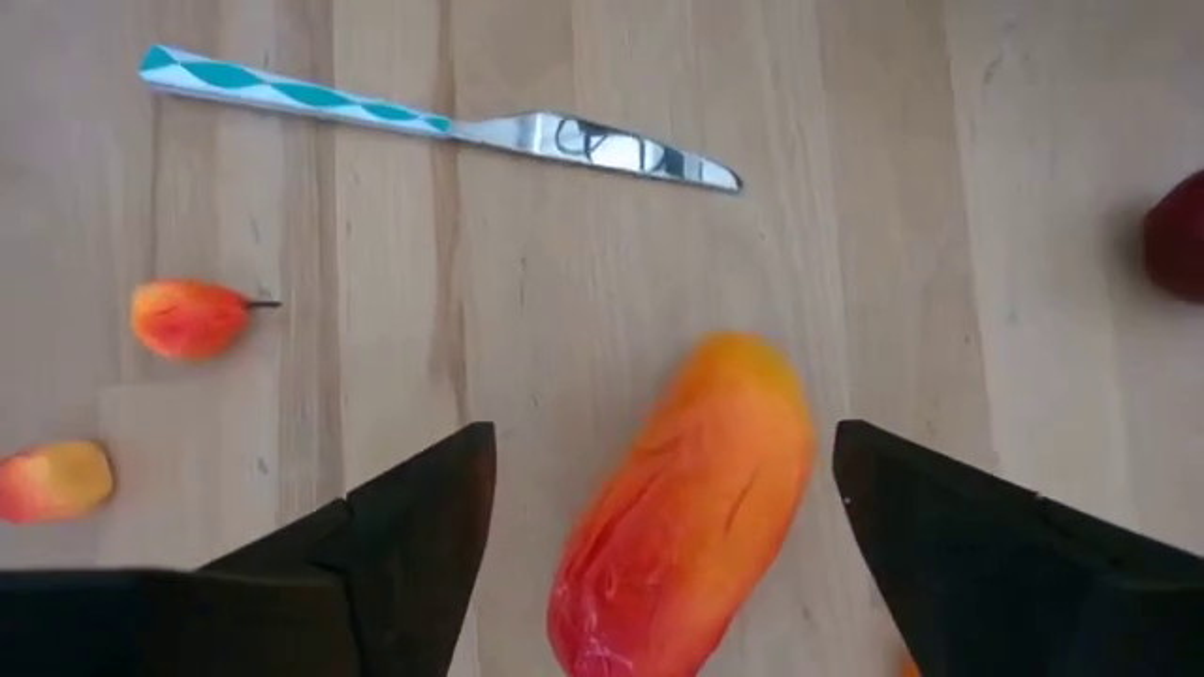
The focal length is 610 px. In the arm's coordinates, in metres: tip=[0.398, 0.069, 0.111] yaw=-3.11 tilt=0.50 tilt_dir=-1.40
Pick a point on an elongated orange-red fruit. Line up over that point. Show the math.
Elongated orange-red fruit: pixel (689, 508)
Where the gripper would land: (661, 436)
Gap right in the picture: about 0.007 m
Gap up in the picture: about -0.020 m
Picture right, in the arm's axes = (cos(yaw), sin(yaw)) = (cos(-3.11), sin(-3.11)) = (-1.000, -0.032)
Picture up, in the arm's axes = (-sin(yaw), cos(yaw)) = (0.032, -1.000)
Move = gap right * picture right + gap up * picture up = 0.007 * (-1.000, -0.032) + (-0.020) * (0.032, -1.000) = (-0.008, 0.020) m
Target = tip + move = (0.398, 0.069) + (-0.008, 0.020) = (0.390, 0.089) m
Length of the move = sqrt((-0.008)^2 + 0.020^2) = 0.022 m
Lined up to begin with (within 0.02 m)? 0.022 >= 0.02, so no
